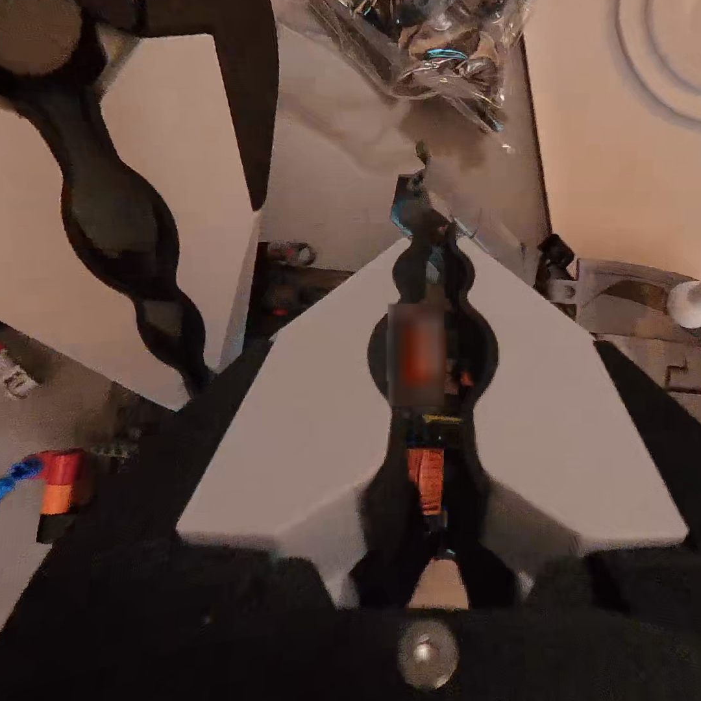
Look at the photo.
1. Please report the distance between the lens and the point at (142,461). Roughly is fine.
8 cm
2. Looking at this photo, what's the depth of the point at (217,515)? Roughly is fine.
7 cm
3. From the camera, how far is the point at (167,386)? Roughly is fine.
15 cm
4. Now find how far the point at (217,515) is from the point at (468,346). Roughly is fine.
6 cm
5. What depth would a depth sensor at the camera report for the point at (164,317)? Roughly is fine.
18 cm
